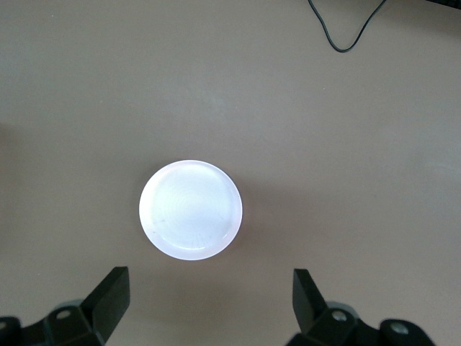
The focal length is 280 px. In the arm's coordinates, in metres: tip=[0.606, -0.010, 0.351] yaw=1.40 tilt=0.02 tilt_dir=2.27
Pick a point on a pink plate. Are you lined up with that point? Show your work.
Pink plate: at (190, 210)
Spot straight below the gripper: (221, 188)
Gap right in the image ≈ -0.058 m
Gap up in the image ≈ -0.039 m
Image right, in the arm's axes = (cos(yaw), sin(yaw)) = (cos(1.40), sin(1.40)) = (0.170, 0.985)
Image up, in the arm's axes = (-sin(yaw), cos(yaw)) = (-0.985, 0.170)
Move = gap right × image right + gap up × image up = -0.058 × (0.170, 0.985) + (-0.039) × (-0.985, 0.170) = (0.029, -0.064) m
New position = tip + move = (0.606, -0.010) + (0.029, -0.064) = (0.635, -0.074) m
Length of the move = √(0.029² + (-0.064)²) = 0.070 m
Lined up (within 0.02 m)? 0.070 ≥ 0.02, so no
